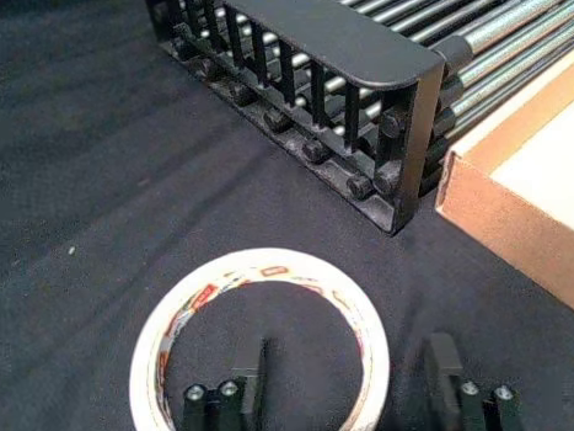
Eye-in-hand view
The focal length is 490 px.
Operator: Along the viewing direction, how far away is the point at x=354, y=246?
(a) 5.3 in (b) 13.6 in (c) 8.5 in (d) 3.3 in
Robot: c
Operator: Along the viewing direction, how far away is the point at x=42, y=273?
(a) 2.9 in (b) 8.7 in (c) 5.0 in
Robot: b
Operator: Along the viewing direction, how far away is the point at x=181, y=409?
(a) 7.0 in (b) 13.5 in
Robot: a
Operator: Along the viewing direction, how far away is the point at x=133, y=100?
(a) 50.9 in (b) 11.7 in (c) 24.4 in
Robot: b
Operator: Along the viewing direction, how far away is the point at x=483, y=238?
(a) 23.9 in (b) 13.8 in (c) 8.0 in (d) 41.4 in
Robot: c
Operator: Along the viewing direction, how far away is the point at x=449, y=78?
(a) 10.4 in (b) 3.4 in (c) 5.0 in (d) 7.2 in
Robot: d
